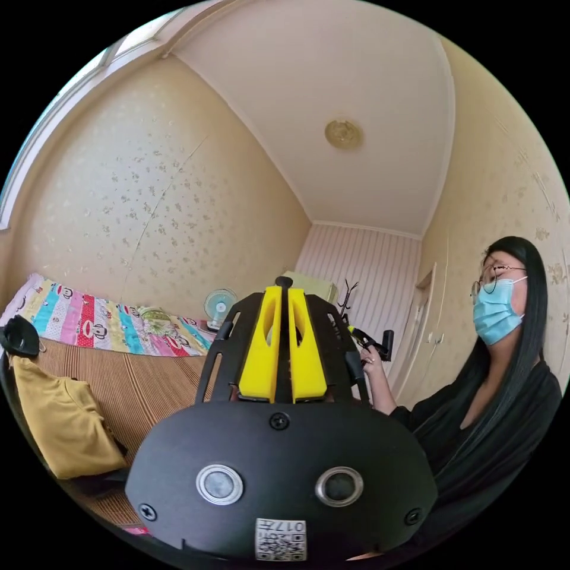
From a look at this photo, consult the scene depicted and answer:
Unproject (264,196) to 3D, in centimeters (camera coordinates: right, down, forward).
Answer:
(-35.5, -142.1, 231.2)

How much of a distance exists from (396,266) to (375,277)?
16.44 inches

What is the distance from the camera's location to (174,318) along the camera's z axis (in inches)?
63.35

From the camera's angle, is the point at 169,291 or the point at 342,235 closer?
the point at 169,291

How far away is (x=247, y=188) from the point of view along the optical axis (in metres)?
2.039

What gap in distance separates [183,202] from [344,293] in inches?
104.35

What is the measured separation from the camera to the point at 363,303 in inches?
101.27

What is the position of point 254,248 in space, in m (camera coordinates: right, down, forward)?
(-0.504, -0.632, 2.458)

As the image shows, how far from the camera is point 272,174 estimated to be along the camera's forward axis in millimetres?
2298

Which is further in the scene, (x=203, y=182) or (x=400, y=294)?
(x=400, y=294)

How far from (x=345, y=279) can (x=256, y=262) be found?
1.516 meters

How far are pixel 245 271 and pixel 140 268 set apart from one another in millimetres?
1436

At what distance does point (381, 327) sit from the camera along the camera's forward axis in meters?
2.354

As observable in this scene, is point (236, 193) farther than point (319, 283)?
No

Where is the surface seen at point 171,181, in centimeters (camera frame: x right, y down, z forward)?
(-120.2, -111.6, 126.0)

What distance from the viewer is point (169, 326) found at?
52.14 inches

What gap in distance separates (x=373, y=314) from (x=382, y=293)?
37.4 centimetres

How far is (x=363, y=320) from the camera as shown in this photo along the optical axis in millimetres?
2511

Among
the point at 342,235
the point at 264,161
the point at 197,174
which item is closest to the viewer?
the point at 197,174

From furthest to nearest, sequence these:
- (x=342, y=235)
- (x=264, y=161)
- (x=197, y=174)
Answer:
1. (x=342, y=235)
2. (x=264, y=161)
3. (x=197, y=174)

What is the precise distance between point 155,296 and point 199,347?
789mm

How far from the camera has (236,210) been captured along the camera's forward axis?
2.025 meters

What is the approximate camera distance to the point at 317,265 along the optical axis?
10.219ft
